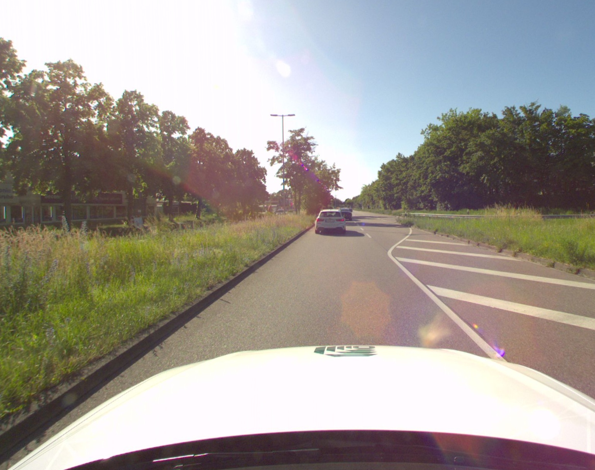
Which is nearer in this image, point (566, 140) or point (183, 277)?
point (183, 277)

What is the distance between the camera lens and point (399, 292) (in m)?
6.65

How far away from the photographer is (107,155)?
34522 mm

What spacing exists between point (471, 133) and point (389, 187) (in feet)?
98.7

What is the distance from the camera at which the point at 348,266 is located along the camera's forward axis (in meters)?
9.62

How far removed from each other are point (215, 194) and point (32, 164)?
4088cm

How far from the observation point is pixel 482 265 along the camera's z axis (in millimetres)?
9174

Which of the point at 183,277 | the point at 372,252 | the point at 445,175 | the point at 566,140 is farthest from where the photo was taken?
the point at 445,175

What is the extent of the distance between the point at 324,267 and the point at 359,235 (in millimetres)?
11208

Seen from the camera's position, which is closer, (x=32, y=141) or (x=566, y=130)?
(x=32, y=141)

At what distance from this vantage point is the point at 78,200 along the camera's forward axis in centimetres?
4911

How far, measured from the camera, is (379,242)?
1597cm

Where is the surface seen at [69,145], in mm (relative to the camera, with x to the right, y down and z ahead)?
(-18909, -7527, 33239)

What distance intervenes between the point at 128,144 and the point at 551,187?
45.8 meters

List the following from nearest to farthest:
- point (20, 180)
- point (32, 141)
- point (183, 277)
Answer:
point (183, 277), point (32, 141), point (20, 180)

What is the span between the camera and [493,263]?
9476mm

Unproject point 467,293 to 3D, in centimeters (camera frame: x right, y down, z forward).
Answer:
(299, 100, 629)

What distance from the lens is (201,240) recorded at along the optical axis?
12.2 meters

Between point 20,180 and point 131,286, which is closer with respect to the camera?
point 131,286

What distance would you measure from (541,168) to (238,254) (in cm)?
4195

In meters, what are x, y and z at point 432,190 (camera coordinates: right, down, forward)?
(21.62, -7.06, 56.82)

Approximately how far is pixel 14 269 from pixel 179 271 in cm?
271

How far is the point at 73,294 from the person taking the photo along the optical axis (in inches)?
223
